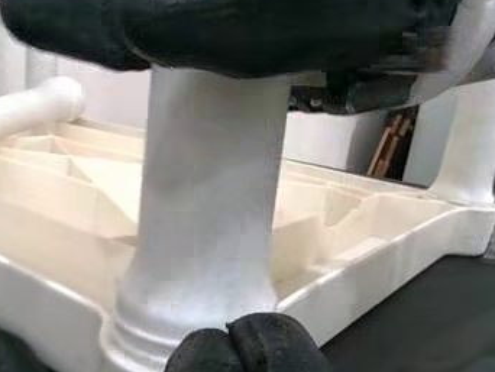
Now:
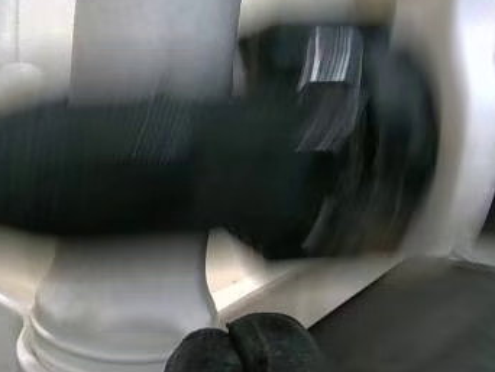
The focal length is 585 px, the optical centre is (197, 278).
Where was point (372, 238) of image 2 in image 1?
moved
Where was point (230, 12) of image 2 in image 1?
moved
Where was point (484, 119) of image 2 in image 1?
moved
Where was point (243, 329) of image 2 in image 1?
on the gripper
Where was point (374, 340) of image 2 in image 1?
[419, 337]
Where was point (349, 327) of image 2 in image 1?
[395, 325]
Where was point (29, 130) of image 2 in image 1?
moved
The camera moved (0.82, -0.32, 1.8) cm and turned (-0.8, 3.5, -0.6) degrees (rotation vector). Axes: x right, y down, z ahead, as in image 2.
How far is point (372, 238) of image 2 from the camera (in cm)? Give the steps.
In image 1: it moved, so can't triangulate
Depth ≈ 11.3 cm
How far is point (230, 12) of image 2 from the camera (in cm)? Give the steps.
In image 1: it moved, so can't triangulate
Depth ≈ 10.9 cm
